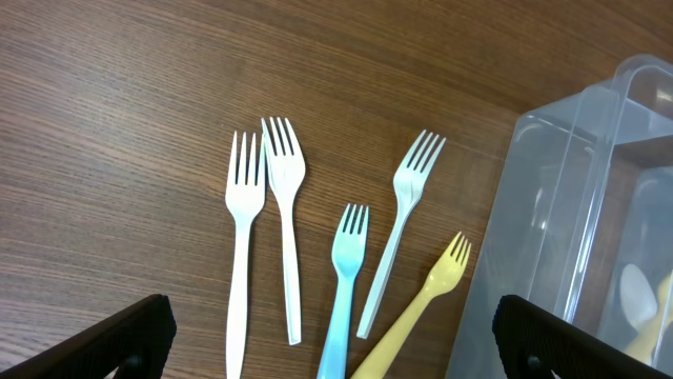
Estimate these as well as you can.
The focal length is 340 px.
Would tapping the pale yellow fork at pixel (x=447, y=270) from the left move it closer to the middle of the image? Answer: no
Would the pale yellow fork at pixel (x=447, y=270) sit on the left once the photo is rotated through 180 degrees? Answer: yes
